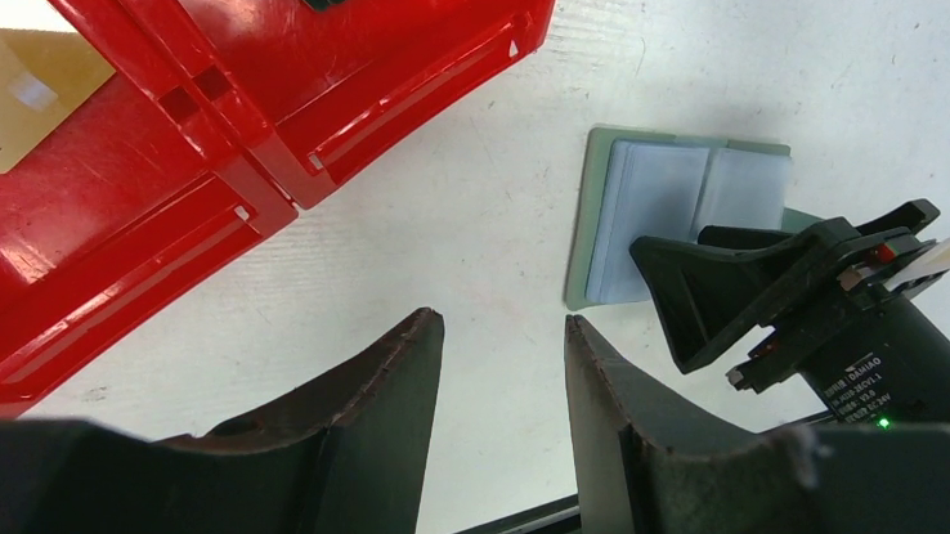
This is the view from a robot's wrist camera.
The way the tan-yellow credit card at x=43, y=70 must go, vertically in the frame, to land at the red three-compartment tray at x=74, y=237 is down.
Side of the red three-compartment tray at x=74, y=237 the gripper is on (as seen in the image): right
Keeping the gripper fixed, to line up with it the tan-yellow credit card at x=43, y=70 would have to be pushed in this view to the right.
